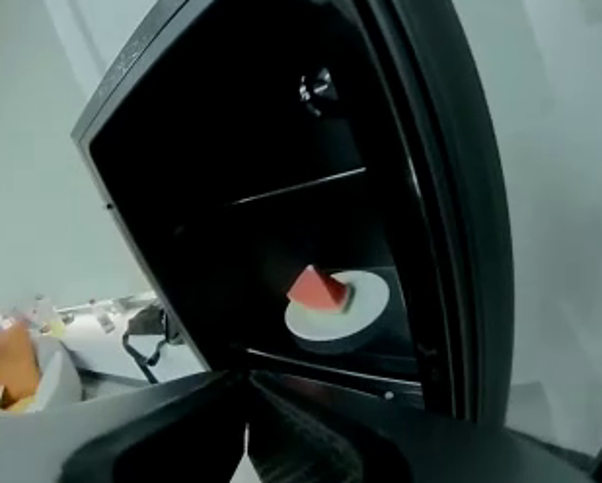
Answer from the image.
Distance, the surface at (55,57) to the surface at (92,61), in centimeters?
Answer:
I'd say 31.4 cm.
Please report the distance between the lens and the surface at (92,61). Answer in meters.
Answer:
0.617 m.
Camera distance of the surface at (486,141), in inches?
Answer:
Maybe 3.2 in.
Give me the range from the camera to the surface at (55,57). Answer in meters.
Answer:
Depth: 0.704 m.
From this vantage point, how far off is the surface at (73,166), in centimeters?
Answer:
Approximately 93.3 cm.
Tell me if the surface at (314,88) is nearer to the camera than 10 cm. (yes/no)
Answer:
no
